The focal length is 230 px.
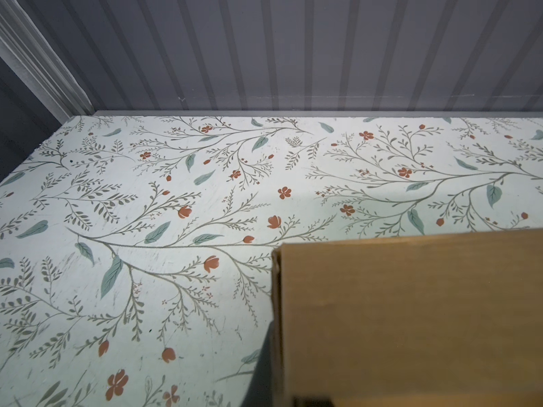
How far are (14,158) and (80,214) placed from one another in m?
0.21

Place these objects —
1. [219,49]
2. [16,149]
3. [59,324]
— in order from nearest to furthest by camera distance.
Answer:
[59,324], [219,49], [16,149]

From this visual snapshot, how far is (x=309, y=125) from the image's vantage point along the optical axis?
1.105 ft

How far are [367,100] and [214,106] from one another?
0.873ft

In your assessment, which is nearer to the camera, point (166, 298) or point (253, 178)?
point (166, 298)

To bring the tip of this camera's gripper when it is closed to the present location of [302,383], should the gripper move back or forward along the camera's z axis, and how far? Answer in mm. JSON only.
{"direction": "back", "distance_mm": 42}

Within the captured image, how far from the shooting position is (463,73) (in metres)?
0.31

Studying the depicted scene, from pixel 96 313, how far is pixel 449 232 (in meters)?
0.34

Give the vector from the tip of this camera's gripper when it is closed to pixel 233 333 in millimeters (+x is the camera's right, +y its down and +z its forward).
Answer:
(-36, 49, 96)

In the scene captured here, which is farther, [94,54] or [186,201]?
[94,54]

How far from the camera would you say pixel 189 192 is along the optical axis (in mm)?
288

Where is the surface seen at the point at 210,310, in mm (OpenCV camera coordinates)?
(-53, 87, 203)

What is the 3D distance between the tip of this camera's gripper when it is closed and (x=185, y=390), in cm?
12.9

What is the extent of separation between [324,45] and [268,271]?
29.9 centimetres

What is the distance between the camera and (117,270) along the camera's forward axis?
237 mm

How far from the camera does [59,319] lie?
215 millimetres

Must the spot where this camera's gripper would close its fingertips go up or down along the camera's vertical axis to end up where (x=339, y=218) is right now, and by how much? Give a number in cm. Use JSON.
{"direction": "up", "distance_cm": 3.6}

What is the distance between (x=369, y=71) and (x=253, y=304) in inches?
13.36

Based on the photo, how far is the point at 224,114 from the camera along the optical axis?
1.266 feet

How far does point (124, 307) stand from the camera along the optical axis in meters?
0.21

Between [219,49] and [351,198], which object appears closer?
[351,198]

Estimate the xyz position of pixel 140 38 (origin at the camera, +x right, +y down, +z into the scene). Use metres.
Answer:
(-0.196, -0.233, 0.358)

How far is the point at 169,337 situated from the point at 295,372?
0.18 m

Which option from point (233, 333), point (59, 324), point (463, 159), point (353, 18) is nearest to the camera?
point (233, 333)

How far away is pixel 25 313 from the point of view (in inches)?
8.78

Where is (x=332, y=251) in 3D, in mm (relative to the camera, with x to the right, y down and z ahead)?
(19, 14, 70)

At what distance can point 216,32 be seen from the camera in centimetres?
33.2
